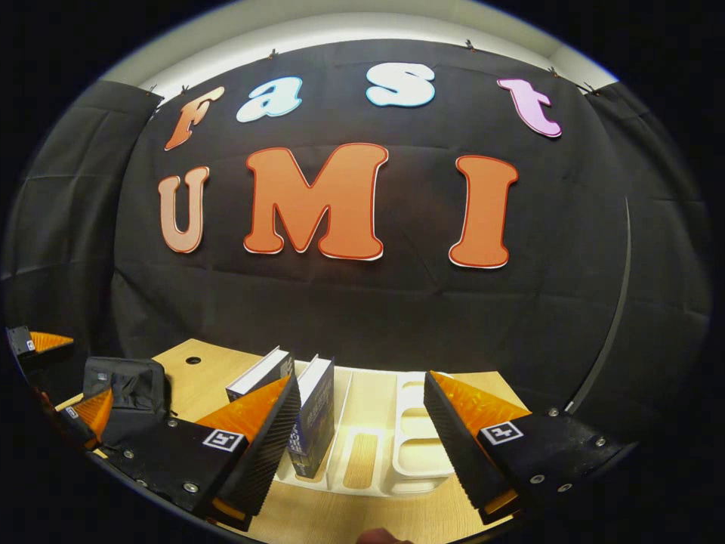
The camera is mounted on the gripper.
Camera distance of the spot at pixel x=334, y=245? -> Looks like 535 millimetres.
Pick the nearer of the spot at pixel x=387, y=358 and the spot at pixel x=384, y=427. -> Looks like the spot at pixel x=384, y=427.
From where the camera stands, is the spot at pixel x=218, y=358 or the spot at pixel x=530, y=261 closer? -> The nearer one is the spot at pixel x=530, y=261.
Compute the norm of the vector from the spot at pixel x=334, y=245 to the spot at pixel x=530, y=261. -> Roughly 477 millimetres in a straight line.
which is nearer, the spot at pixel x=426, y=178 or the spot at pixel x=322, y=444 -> the spot at pixel x=322, y=444
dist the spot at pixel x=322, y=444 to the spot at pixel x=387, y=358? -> 352 millimetres or so.
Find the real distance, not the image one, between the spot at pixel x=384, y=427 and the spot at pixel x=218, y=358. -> 575 millimetres or so.
